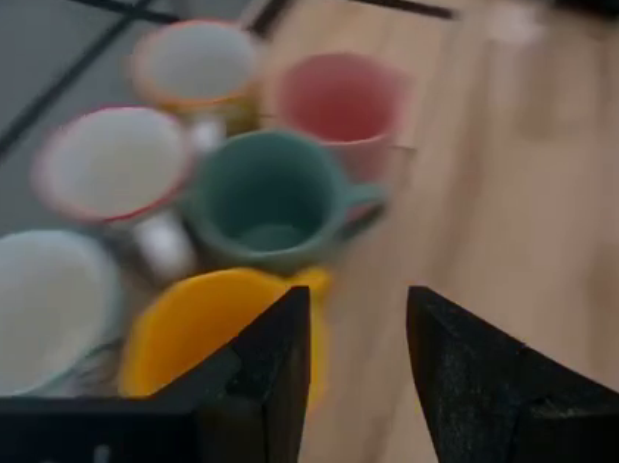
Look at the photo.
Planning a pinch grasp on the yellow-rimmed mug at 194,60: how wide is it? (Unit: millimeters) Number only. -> 80
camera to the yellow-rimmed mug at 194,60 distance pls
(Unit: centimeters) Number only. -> 32.3
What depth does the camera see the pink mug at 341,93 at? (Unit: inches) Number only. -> 13.4
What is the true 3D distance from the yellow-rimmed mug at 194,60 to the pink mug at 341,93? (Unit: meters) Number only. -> 0.104
